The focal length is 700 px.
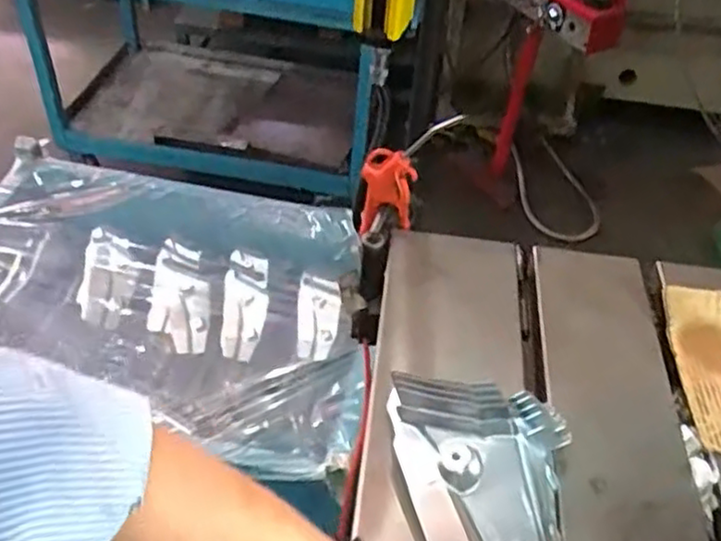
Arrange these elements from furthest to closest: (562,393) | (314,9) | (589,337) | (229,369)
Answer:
(314,9) > (229,369) > (589,337) > (562,393)

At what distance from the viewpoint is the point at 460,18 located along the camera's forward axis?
2.727 meters

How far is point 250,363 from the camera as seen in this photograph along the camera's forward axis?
154.9 cm

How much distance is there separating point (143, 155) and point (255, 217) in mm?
863

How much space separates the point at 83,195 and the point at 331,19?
2.942ft

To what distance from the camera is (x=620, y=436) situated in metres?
0.645

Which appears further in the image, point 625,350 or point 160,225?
point 160,225

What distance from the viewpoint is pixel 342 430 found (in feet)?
4.107

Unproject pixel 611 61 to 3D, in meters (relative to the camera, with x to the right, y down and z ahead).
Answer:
(0.986, -0.820, 2.690)

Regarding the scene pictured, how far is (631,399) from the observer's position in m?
0.686

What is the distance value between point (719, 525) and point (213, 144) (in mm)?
2093

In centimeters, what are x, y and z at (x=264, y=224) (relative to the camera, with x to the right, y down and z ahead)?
(-23.3, -11.3, 172.5)

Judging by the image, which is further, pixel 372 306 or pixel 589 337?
pixel 372 306

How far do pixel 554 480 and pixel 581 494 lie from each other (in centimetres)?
2.7

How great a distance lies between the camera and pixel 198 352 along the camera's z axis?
1.602m

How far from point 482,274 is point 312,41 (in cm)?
220.1

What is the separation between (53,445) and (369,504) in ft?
1.169

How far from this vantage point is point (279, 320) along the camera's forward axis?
154.4 centimetres

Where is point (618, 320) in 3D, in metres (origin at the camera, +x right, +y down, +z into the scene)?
(0.287, 0.055, 0.757)

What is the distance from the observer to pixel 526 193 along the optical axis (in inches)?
102.78

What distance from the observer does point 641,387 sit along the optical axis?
69.7 centimetres

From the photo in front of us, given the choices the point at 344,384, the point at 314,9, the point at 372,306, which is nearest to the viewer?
the point at 372,306

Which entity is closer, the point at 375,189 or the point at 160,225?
the point at 375,189
